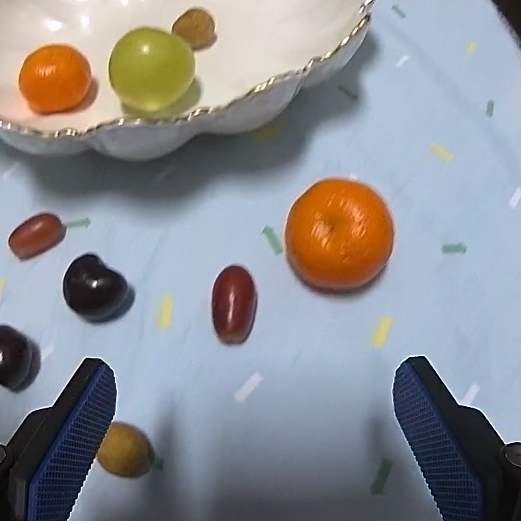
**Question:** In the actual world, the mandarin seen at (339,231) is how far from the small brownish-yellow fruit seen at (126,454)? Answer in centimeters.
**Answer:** 12.3 cm.

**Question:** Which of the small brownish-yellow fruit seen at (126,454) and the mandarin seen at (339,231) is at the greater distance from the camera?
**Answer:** The mandarin.

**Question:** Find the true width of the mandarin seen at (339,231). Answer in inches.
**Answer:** 1.8 in.

